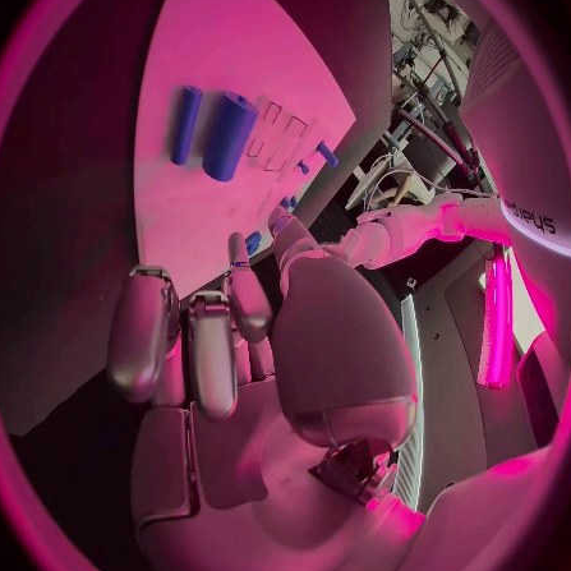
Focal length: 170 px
Input: I'd like the distance from the camera to the cylinders at (x=228, y=136). (Unit: inches) Roughly is fine. Number only.
Output: 4
Input: how far the cylinders at (x=228, y=136) from the point at (x=248, y=231)
(Unit: inches) Roughly is fine. Number only.
Output: 9
Input: what is distance of the point at (x=240, y=120) to the camera
(Unit: inches) Roughly is fine. Number only.
Output: 4
Input: please estimate depth for the point at (x=243, y=156)
(Unit: inches) Roughly is fine. Number only.
Output: 7
Input: distance from camera to the point at (x=253, y=183), in inches? Roughly is fine. Number only.
Output: 9
Input: Work out how far the point at (x=213, y=198) is from the camera's viewpoint. (Unit: inches) Roughly is fine. Number only.
Output: 8
